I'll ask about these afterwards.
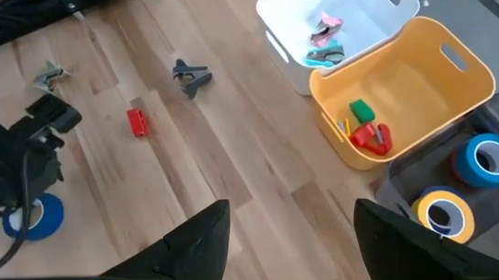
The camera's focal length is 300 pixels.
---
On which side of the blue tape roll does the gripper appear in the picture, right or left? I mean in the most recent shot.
left
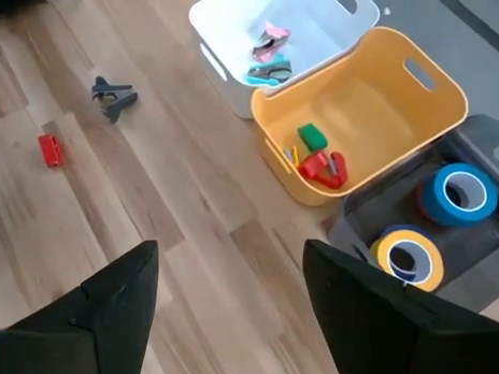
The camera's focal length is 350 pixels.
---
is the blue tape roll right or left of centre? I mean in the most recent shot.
right
